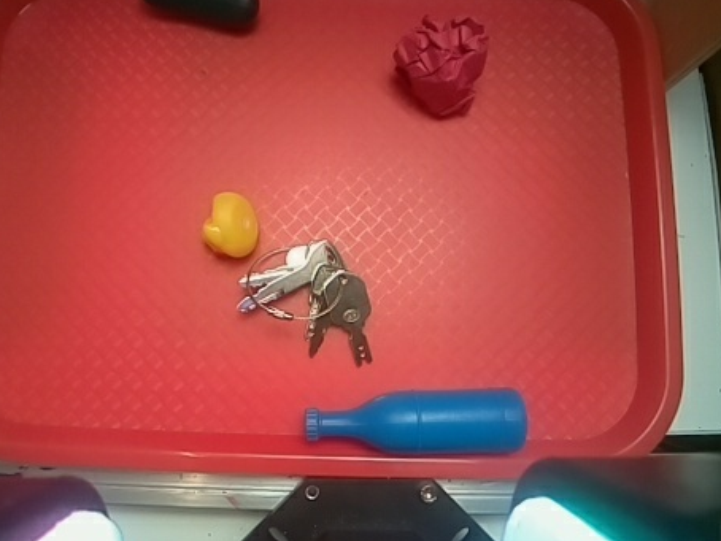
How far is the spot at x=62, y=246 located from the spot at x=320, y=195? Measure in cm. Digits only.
15.8
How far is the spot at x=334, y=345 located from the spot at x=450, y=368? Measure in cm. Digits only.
6.9
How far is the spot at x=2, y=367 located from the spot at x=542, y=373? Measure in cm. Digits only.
32.0
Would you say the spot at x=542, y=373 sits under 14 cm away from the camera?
Nope
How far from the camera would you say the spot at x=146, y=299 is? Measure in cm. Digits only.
29.7
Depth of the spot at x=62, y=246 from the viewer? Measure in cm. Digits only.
29.7
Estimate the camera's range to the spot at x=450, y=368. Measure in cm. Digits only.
30.8
